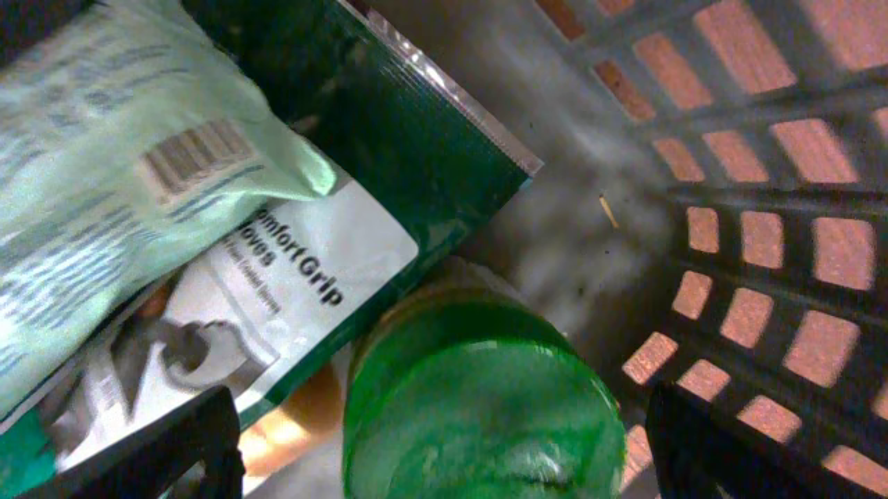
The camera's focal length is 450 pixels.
how much sideways and how much vertical for the gripper to target the green packet at (287, 290)
Use meters.
Answer:
Left by 0.045 m / up by 0.004 m.
How far does the TCP still need to travel forward to reach the level of the green packet at (287, 290), in meters?
Answer:
Approx. 0.041 m.
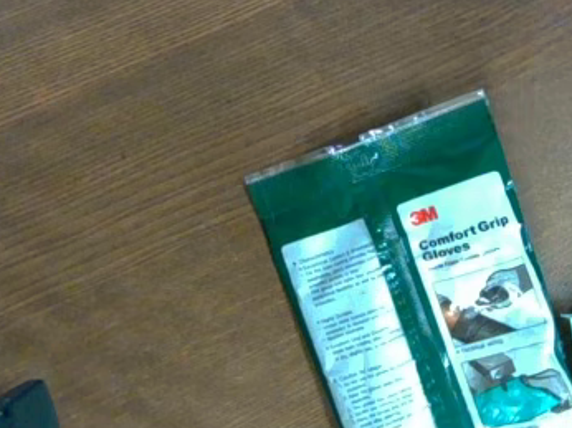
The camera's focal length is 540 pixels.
How far does the TCP still need to travel forward to reach the level of the green packet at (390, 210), in meters?
Answer:
Approx. 0.203 m.
